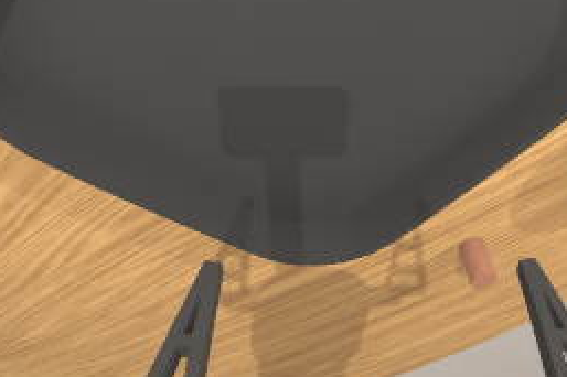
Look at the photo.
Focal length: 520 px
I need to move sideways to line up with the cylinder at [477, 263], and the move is 3.4 inches to the right.
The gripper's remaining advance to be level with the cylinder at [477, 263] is 5.5 inches.
